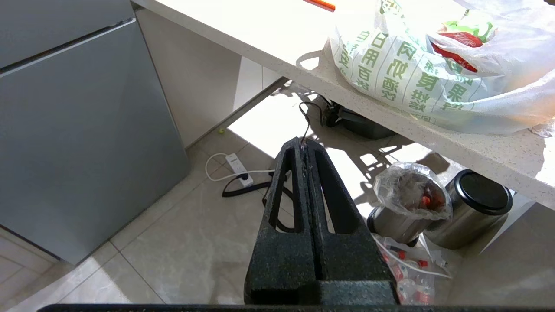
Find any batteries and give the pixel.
This photo doesn't show any batteries.

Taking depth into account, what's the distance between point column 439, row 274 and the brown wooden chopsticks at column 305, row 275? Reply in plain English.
I can't find the brown wooden chopsticks in this picture.

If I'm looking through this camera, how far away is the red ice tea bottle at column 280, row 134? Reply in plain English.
No red ice tea bottle in view, so I can't say.

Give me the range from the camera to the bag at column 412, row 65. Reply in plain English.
From where the picture was taken, the bag at column 412, row 65 is about 0.404 meters away.

